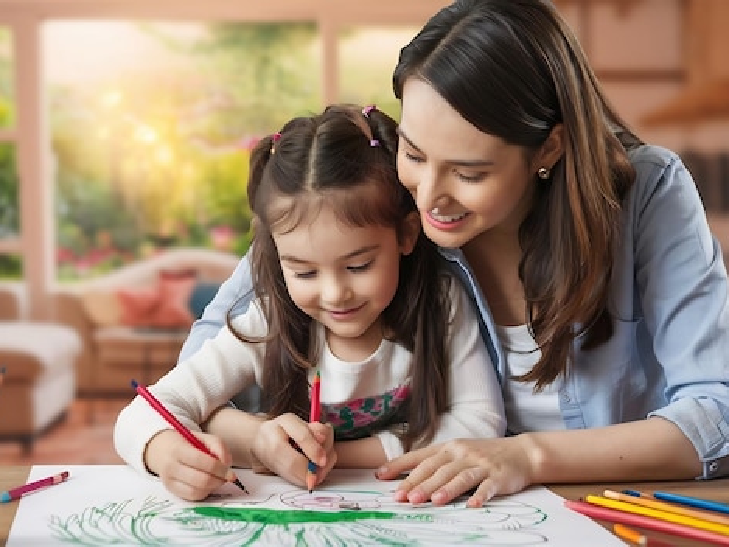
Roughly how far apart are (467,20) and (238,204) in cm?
591

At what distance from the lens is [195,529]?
3.18 ft

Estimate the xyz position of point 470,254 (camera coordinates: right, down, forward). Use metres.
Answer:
(0.14, -0.03, 1.40)

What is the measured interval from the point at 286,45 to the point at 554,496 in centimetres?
626

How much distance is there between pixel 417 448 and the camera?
4.07 ft

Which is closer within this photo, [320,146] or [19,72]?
[320,146]

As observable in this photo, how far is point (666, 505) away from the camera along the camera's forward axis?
101 centimetres

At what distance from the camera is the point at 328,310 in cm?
123

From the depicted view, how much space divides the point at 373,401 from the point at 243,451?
0.62 feet

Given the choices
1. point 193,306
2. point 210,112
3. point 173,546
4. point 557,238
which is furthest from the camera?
point 210,112

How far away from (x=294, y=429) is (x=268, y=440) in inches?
1.2

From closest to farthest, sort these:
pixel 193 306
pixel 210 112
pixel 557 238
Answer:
pixel 557 238, pixel 193 306, pixel 210 112

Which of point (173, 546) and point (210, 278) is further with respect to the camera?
point (210, 278)

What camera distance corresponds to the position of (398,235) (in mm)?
1284

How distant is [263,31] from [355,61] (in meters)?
0.70

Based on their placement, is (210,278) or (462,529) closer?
(462,529)

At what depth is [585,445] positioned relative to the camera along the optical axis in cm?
115

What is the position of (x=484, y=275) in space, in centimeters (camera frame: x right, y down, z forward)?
(15, 0, 139)

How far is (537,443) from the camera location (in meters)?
1.15

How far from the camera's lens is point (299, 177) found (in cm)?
127

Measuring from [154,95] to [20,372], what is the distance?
283 cm

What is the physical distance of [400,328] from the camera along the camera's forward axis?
1311 mm

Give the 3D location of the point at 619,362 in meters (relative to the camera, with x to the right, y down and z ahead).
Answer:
(0.31, 0.11, 1.33)
